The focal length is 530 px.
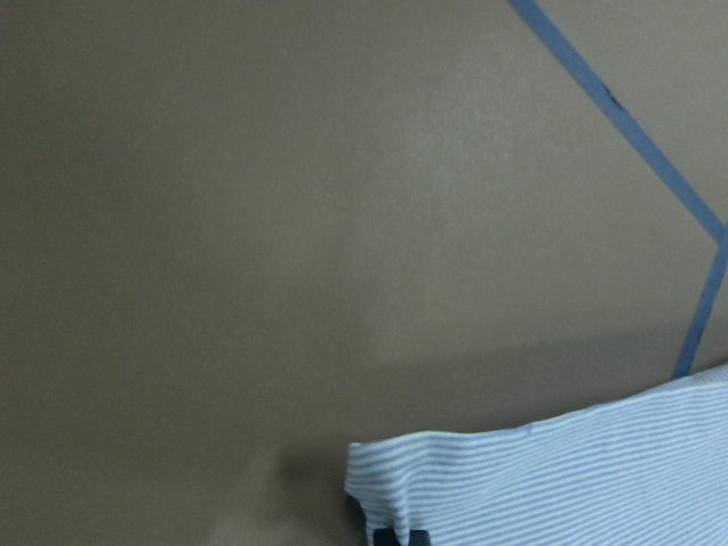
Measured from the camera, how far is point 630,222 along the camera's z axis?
0.228 m

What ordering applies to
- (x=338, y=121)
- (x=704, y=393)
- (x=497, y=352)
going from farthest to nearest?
(x=704, y=393) → (x=497, y=352) → (x=338, y=121)

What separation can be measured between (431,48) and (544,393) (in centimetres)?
13.3

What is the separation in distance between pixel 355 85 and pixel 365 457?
11.5cm

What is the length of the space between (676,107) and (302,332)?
205 mm

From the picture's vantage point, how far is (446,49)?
0.607 ft

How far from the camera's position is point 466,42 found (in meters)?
0.189

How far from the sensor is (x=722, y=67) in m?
0.258

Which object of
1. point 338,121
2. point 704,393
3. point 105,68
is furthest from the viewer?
point 704,393

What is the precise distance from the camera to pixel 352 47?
0.169m

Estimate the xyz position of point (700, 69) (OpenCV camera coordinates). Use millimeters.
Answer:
(160, -98, 251)

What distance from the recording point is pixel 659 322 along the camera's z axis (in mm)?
236

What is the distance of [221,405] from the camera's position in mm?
151

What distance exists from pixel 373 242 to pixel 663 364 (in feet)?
0.509

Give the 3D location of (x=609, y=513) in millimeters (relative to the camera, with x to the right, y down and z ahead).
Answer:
(97, 94, 209)

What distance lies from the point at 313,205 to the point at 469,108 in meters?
0.071

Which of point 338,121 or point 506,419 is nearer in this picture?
point 338,121

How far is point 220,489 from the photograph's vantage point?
150 mm

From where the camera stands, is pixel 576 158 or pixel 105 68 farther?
pixel 576 158

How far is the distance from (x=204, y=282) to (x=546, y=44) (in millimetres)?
159

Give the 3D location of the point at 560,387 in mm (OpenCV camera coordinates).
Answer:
(77, 44, 207)

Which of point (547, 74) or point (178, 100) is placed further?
point (547, 74)

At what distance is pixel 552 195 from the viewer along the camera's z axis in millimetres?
207
